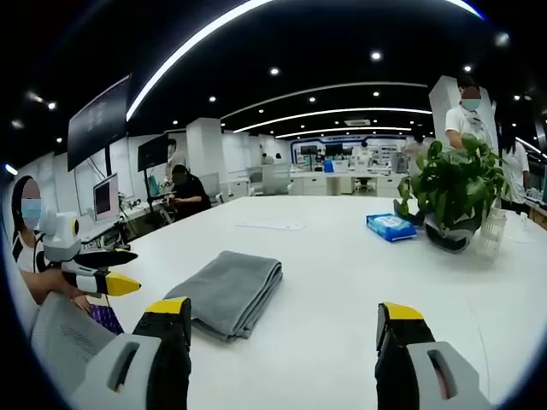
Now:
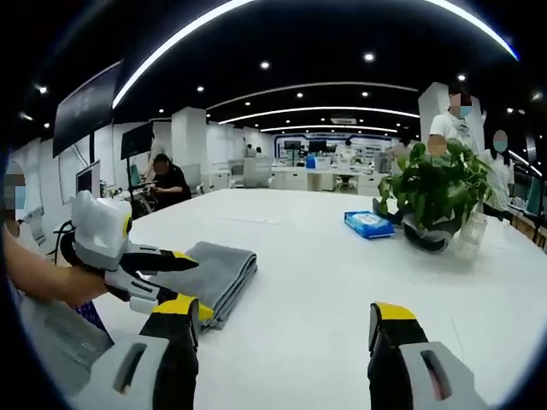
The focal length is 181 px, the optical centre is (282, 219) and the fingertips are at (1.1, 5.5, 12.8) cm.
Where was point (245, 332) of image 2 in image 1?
[270, 340]
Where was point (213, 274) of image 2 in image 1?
[238, 283]
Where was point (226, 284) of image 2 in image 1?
[252, 293]
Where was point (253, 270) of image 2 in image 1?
[278, 278]
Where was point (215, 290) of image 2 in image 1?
[241, 299]
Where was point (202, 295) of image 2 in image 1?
[227, 305]
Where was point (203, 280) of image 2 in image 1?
[228, 289]
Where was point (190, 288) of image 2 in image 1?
[215, 298]
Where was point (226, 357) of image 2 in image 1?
[252, 365]
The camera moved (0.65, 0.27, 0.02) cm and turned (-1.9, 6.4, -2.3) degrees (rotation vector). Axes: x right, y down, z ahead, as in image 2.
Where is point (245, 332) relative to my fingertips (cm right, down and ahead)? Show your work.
Match in image 1: (270, 340)
Lens distortion: too large to triangulate
Depth by eye ≈ 21.3 cm
Right of the camera ≈ -5.1 cm
Down from the camera ≈ 15.8 cm
From the fingertips = (right, down, depth) - fingertips = (-5.1, 15.8, 21.3) - (1.1, 5.5, 12.8) = (-6.2, 10.3, 8.5) cm
If I closed now, would that point be between the fingertips? no
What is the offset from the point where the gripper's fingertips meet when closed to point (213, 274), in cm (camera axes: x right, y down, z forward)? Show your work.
Match in image 1: (238, 283)
Lens distortion: small
Corrected for the turn = (238, 283) rotated by (1.9, -6.4, 2.3) degrees = (214, 276)
Parallax in y = 276 - 274 = 2 px, too small to triangulate
Depth by eye ≈ 28.8 cm
Right of the camera ≈ -11.8 cm
Down from the camera ≈ 9.4 cm
From the fingertips = (right, down, depth) - fingertips = (-11.8, 9.4, 28.8) - (1.1, 5.5, 12.8) = (-12.9, 3.9, 16.0) cm
If I closed now, would that point be between the fingertips? no
